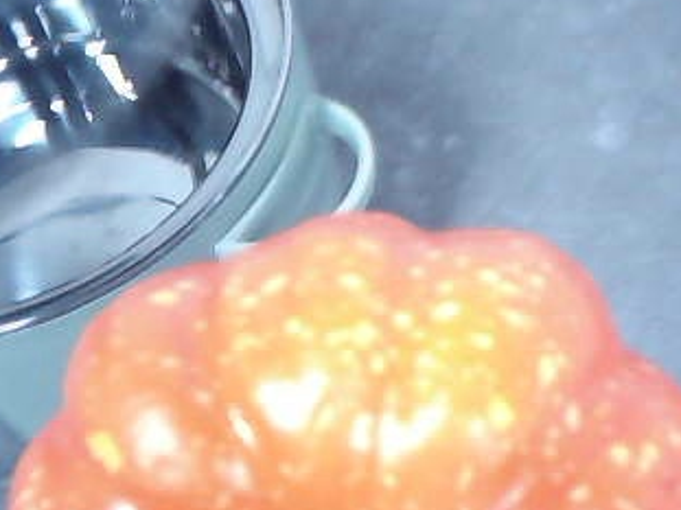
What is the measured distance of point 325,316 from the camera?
0.093m

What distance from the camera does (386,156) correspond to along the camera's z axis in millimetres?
498

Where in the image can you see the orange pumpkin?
(371,502)

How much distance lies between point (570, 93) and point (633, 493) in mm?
438

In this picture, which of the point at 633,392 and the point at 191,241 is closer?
the point at 633,392

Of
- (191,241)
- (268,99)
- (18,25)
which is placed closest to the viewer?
(191,241)

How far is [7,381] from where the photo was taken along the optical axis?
1.056ft

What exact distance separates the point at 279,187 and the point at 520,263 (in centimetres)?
24.7

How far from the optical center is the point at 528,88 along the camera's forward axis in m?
0.511

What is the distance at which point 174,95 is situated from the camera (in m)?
0.470

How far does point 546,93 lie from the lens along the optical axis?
0.508 meters

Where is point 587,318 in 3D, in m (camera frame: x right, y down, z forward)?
(0.025, 0.006, 0.099)

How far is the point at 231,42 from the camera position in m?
0.417

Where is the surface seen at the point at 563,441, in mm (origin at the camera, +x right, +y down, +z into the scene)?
(21, 18, 92)

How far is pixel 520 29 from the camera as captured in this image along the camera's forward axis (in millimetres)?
535

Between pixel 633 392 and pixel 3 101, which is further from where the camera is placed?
pixel 3 101

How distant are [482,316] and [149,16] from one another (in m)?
0.385

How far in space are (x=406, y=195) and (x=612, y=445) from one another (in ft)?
1.289
